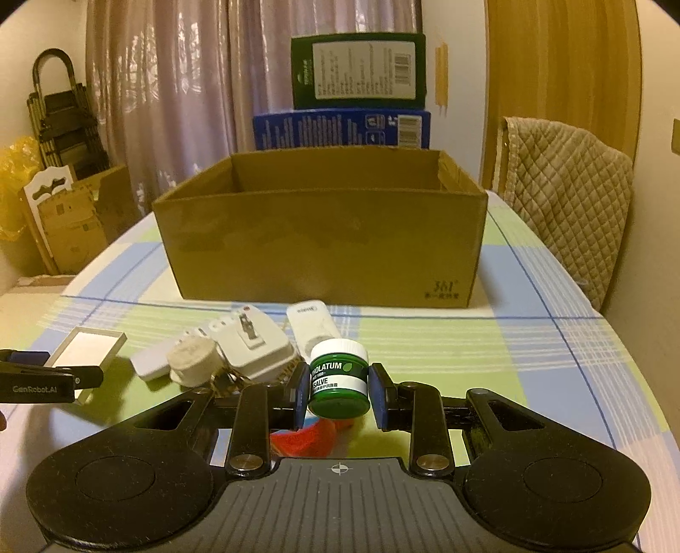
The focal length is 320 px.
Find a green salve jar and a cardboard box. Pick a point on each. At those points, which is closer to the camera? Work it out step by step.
Green salve jar: pixel (339, 379), depth ≈ 12.3 cm
Cardboard box: pixel (323, 238), depth ≈ 29.4 cm
Depths: 12.3 < 29.4
Closer: green salve jar
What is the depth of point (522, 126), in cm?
52.5
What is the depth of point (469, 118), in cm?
67.8
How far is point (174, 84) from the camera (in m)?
1.21
